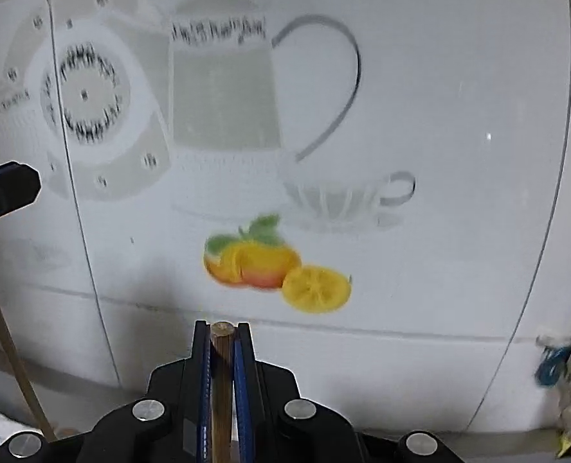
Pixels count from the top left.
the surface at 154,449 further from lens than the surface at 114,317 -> No
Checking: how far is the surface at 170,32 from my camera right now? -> 8.0 in
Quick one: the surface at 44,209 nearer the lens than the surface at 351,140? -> No
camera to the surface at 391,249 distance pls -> 9.5 in
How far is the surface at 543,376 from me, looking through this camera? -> 10.3 in
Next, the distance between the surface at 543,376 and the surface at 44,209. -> 16.8 in
